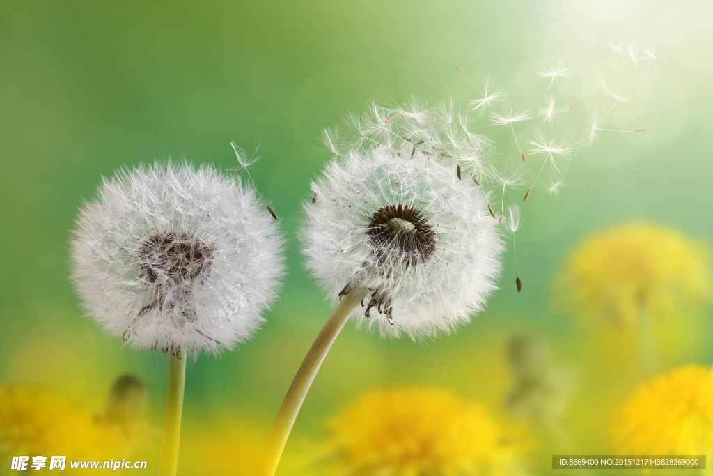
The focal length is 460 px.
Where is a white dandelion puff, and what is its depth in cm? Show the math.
Location: (177, 258)
Edge pixels: (74, 236), (279, 279)
Apparent size = √((279 − 74)² + (279 − 236)²) = 209 px
Actual size ≈ 4.4 cm
Distance from the camera = focal length × actual size / apparent size = 460 × 4.4 / 209 = 9.7 cm
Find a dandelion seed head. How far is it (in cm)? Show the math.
Location: (405, 231)
Edge pixels: (390, 122), (428, 336)
Apparent size = √((428 − 390)² + (336 − 122)²) = 217 px
Actual size ≈ 4.7 cm
Distance from the camera = focal length × actual size / apparent size = 460 × 4.7 / 217 = 10.0 cm
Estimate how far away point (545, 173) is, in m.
0.12
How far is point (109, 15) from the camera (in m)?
0.11
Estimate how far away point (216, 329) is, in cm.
9.9
